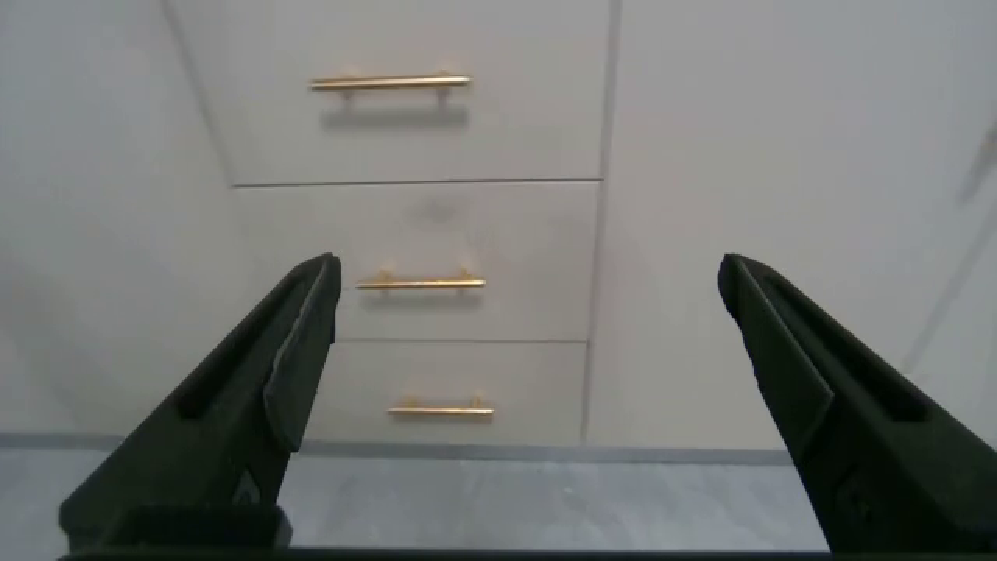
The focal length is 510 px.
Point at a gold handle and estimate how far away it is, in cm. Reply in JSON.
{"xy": [382, 282], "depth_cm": 57.1}
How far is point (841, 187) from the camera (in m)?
0.487
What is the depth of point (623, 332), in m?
0.603
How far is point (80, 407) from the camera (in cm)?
76.8
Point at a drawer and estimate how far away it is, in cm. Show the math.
Pixel: (510, 127)
Edges: (201, 92), (603, 92)
Size in the image = 603 − 201 = 402 px
Actual size ≈ 36.9 cm
Depth = focal length × actual size ÷ size in the image = 510 × 36.9 ÷ 402 = 46.8 cm
